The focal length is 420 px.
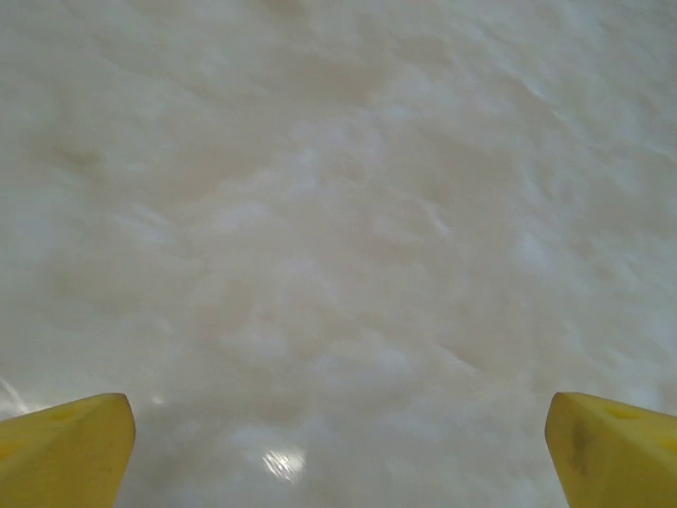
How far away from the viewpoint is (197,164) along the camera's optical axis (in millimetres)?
165

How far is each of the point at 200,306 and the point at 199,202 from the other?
0.134ft

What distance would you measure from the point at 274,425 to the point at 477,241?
0.390 feet

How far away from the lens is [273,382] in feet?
0.47

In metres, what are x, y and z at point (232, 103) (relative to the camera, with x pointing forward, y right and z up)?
(0.180, -0.046, 0.068)

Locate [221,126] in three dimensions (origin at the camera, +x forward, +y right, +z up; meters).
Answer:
(0.175, -0.049, 0.056)

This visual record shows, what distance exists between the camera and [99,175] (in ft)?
0.50

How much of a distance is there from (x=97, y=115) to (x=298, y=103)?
0.08 metres

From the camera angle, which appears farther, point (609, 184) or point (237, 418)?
point (609, 184)

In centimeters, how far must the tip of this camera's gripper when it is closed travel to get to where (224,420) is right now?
5.9

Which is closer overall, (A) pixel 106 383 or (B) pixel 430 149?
(A) pixel 106 383

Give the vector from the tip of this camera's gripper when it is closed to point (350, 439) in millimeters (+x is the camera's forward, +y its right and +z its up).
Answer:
(51, 4, -28)

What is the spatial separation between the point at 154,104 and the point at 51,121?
38 millimetres

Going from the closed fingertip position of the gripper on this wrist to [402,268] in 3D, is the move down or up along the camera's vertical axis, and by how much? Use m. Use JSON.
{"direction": "up", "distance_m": 0.031}

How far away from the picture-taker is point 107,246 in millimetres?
144

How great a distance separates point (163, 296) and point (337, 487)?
0.287 feet

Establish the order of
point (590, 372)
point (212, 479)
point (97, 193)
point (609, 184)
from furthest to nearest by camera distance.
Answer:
point (609, 184), point (590, 372), point (97, 193), point (212, 479)

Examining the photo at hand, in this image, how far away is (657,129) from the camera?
0.874 ft

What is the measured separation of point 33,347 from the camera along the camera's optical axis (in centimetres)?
12.7

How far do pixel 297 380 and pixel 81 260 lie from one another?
3.32 inches

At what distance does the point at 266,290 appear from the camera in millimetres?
155

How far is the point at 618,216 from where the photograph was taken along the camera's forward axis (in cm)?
22.6

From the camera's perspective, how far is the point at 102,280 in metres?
0.14

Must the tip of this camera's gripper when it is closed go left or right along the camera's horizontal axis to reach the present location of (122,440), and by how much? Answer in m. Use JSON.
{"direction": "left", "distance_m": 0.047}

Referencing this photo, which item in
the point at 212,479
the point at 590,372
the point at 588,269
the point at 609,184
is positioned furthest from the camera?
the point at 609,184

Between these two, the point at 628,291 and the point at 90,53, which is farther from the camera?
the point at 628,291

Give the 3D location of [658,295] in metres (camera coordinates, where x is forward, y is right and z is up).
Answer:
(0.213, 0.165, -0.019)
